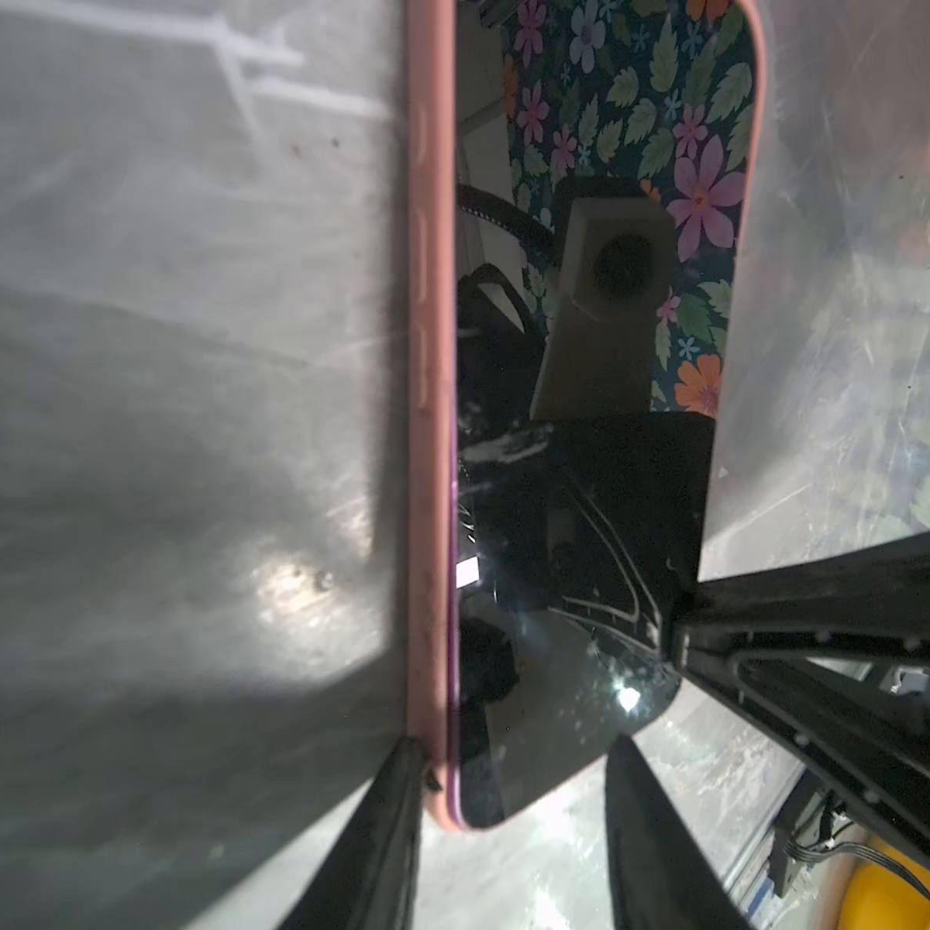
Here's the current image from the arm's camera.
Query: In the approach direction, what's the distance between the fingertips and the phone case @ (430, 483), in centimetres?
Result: About 1.3 centimetres.
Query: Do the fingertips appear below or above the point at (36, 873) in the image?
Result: Above.
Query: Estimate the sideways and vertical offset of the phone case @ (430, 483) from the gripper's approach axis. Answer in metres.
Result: Left: 0.014 metres, up: 0.048 metres.
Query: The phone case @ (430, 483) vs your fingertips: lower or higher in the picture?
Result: Higher.
